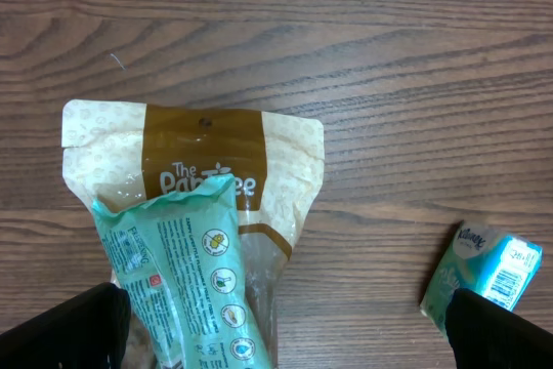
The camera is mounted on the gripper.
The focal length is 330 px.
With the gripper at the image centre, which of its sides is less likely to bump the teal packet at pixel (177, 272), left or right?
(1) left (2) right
(2)
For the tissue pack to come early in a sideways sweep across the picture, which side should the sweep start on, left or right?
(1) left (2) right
(2)
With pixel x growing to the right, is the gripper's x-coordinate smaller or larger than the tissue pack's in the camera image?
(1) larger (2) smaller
(2)
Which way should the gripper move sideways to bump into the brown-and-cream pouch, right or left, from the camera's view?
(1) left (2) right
(1)
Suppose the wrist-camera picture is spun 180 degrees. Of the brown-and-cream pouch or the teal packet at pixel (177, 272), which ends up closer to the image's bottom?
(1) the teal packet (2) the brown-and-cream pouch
(2)
